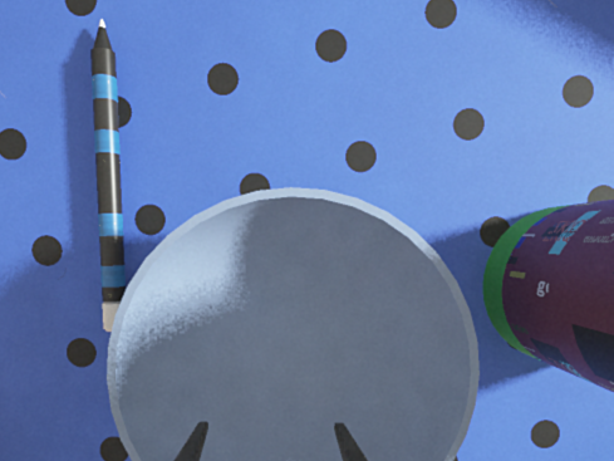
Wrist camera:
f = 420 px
Moving forward 10 cm along where it's aimed, does the hand stay short of the surface at x=526, y=113?
(A) Yes (B) No
B
What translation of the gripper, in its own frame, lands the fingertips on the bowl at x=291, y=362 in cm? No need to be exact.
Right by 1 cm / up by 1 cm / forward by 4 cm
how far left or right do the fingers have to go to be in line with the pen at x=108, y=175
(A) right by 7 cm (B) left by 7 cm
B
what's the in-plane offset to the surface at x=455, y=81 from the tool tip's line
(A) right by 8 cm / down by 13 cm (B) right by 8 cm / up by 13 cm (C) left by 8 cm / up by 13 cm (D) left by 8 cm / down by 13 cm
B
In this image, is the surface at x=589, y=127 less than 10 cm from the tips of the fingers?
(A) No (B) Yes
A
What advance is still needed to bring the fingertips level with the pen at x=108, y=175?
(A) 3 cm (B) 2 cm
A
tcp to the surface at x=455, y=81 along the approach axis, how far
(A) 3 cm (B) 5 cm
B
left/right + up/down from the gripper axis to the surface at x=526, y=113
(A) left by 11 cm / up by 12 cm (B) left by 11 cm / down by 12 cm (C) right by 11 cm / down by 12 cm (D) right by 11 cm / up by 12 cm
D
